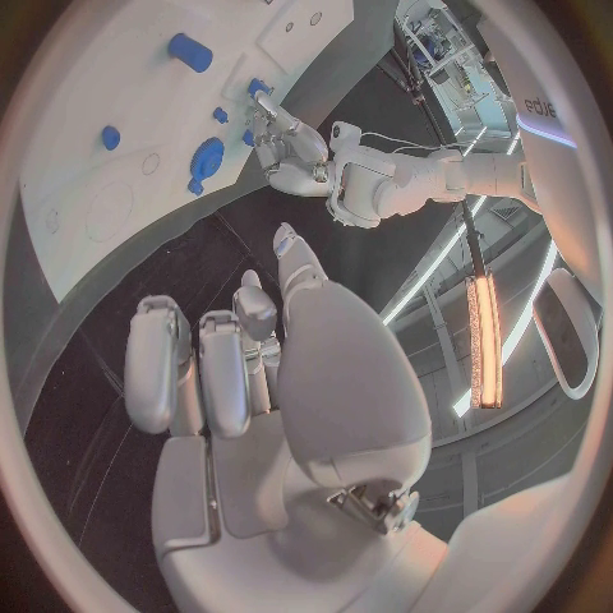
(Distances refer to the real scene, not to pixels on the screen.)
spatial distance point column 429, row 395 to point column 437, row 277: 174 cm
camera depth of point column 208, row 207: 35 cm
point column 429, row 395 depth estimate: 216 cm
true distance point column 422, row 303 to point column 236, row 169: 330 cm
est. distance point column 448, row 316 to point column 208, row 207: 341 cm
range to point column 235, row 171: 34 cm
depth to point column 236, row 169: 33 cm
